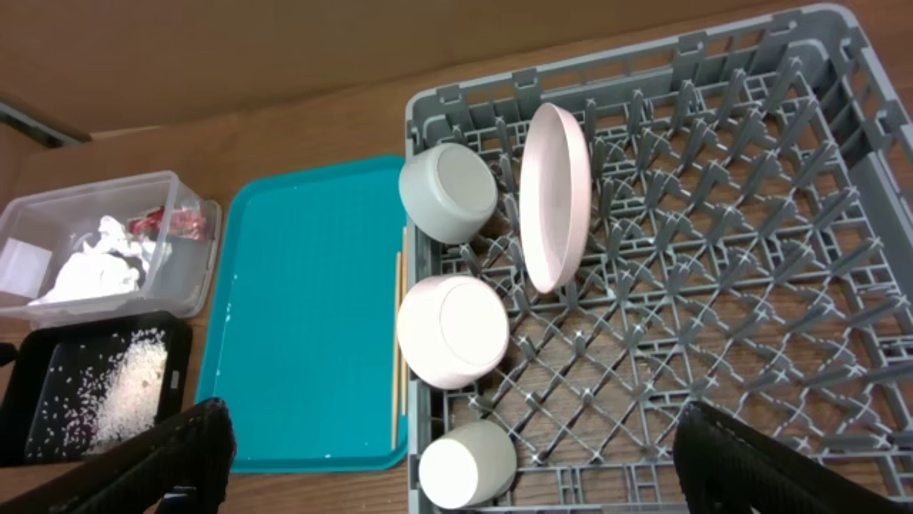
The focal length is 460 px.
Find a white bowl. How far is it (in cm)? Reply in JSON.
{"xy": [451, 320], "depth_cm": 43.8}
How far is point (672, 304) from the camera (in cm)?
48.8
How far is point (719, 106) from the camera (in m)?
0.53
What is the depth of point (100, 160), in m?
0.86
